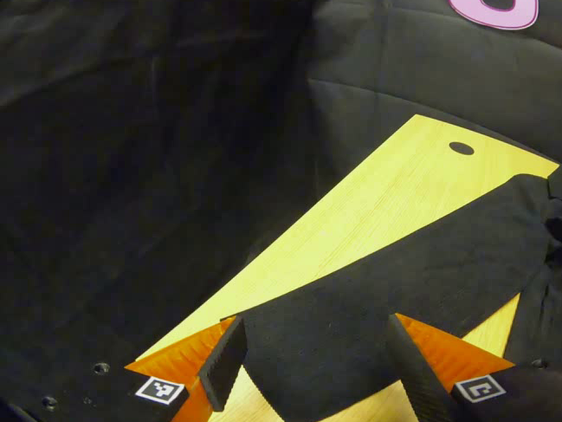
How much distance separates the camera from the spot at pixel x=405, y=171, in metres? Approximately 0.360 m.
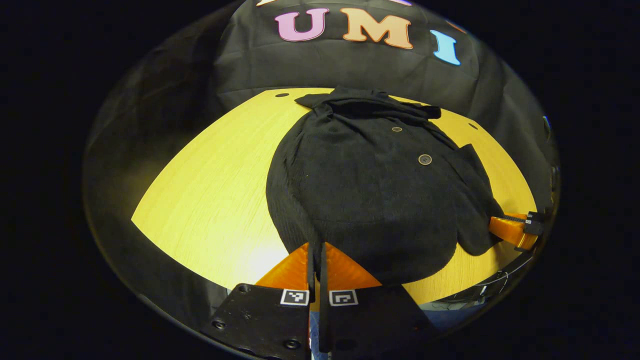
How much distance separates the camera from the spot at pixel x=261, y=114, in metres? Approximately 0.358 m.
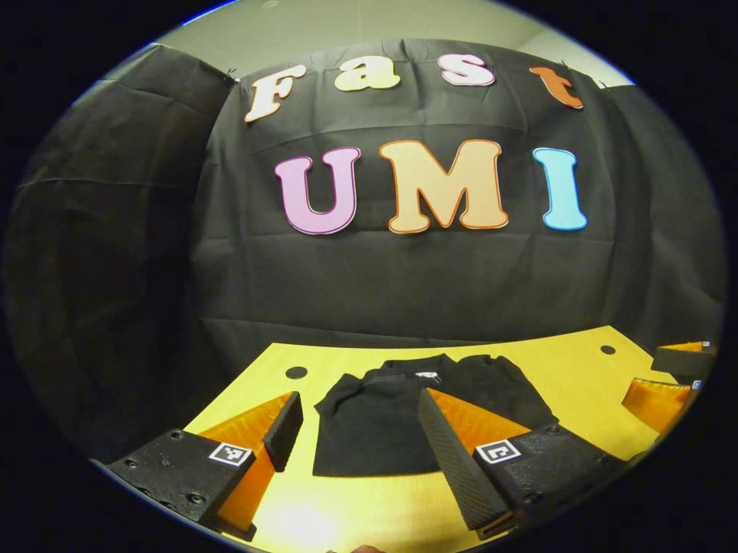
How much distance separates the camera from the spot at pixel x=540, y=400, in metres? Approximately 0.312 m.
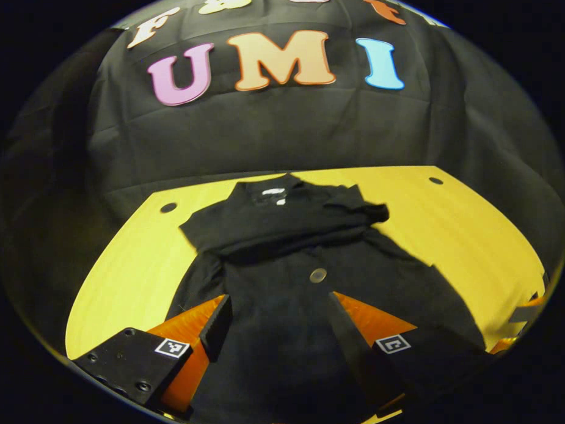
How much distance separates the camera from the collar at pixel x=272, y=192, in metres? Approximately 0.464 m.
